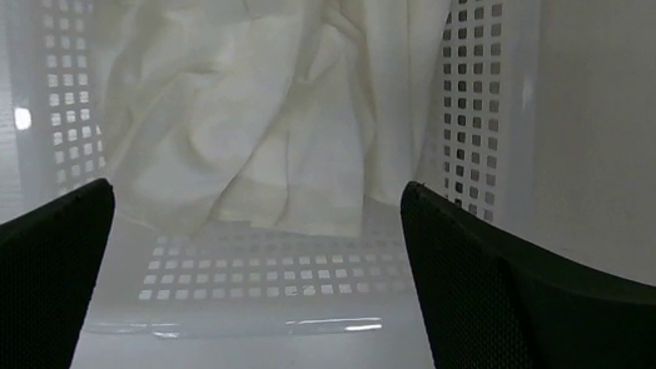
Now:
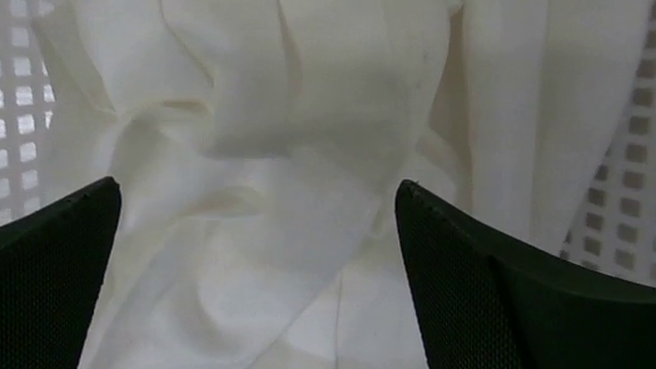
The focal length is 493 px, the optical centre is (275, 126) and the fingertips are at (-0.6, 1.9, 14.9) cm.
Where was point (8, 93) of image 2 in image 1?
out of view
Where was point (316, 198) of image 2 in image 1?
[261, 60]
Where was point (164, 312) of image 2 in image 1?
[167, 142]
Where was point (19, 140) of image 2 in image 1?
[74, 16]
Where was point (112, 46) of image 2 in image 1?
out of view
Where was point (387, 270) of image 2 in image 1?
[317, 114]
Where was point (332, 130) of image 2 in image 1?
[267, 6]
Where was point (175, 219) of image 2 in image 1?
[172, 75]
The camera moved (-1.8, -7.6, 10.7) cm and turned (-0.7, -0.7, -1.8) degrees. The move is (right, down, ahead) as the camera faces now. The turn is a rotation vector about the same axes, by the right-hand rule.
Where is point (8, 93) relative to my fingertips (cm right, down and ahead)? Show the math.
Match in image 1: out of view, so can't triangulate
Depth ≈ 16.7 cm
Right of the camera = (x - centre x) × depth / focal length = (8 - 275) × 16.7 / 493 = -9.0 cm
Down from the camera = (y - centre y) × depth / focal length = (93 - 126) × 16.7 / 493 = -1.1 cm
Offset = (right, down, depth) - fingertips = (-9.0, -1.1, 16.7) - (-0.6, 1.9, 14.9) = (-8.4, -3.0, 1.8) cm
Between the fingers? no
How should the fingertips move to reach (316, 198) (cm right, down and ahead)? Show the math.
Match in image 1: (261, 60)
Lens distortion: small
Corrected for the turn = (261, 60) rotated by (0.7, 0.7, 1.8) degrees = (269, 54)
Disparity in y = 54 - 198 = -144 px
Pixels from centre = 54 - 126 = -72 px
Depth = (focal length × move down - pixels from centre × move ahead) / disparity = (493 × (-7.6) - (-72) × 10.7) / (-144) = (-3746.8 - (-770.4)) / (-144) = -2976.4 / (-144) = 20.7 cm
Right of the camera = (x - centre x) × depth / focal length = (316 - 275) × 20.7 / 493 = 1.7 cm
Down from the camera = (y - centre y) × depth / focal length = (198 - 126) × 20.7 / 493 = 3.0 cm
Offset = (right, down, depth) - fingertips = (1.7, 3.0, 20.7) - (-0.6, 1.9, 14.9) = (2.3, 1.1, 5.8) cm
Between the fingers? no
